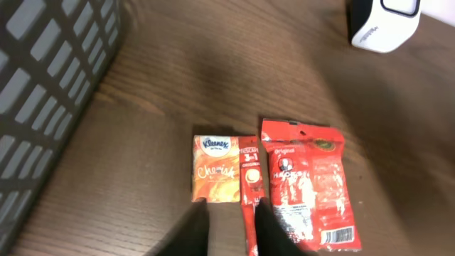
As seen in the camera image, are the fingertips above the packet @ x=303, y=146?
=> No.
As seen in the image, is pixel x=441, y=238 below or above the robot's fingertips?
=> Below.
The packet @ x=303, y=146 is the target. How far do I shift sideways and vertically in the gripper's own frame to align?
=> 9.3 centimeters to the right / 7.4 centimeters down.
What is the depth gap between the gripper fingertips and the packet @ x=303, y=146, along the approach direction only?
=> 17.5 centimeters.
